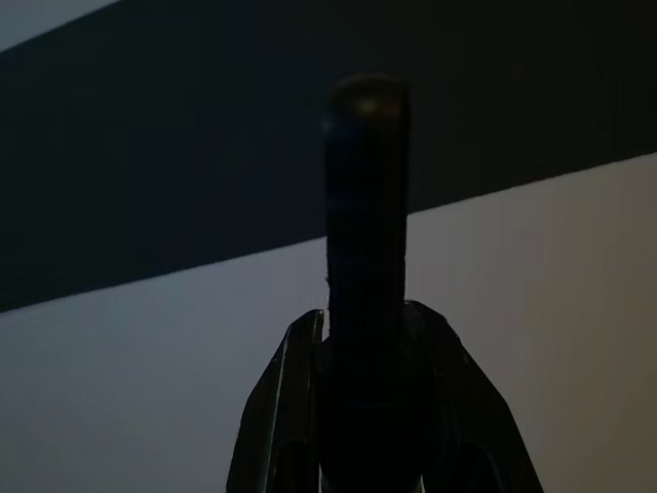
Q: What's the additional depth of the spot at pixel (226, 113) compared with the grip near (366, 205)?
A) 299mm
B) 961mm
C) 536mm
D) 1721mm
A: A) 299mm
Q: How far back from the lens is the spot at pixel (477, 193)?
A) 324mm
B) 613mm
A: A) 324mm
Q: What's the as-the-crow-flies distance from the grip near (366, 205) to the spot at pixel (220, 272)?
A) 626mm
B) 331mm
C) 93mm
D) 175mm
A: B) 331mm
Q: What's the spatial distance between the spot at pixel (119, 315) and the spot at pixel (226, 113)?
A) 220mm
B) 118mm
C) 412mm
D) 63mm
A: A) 220mm
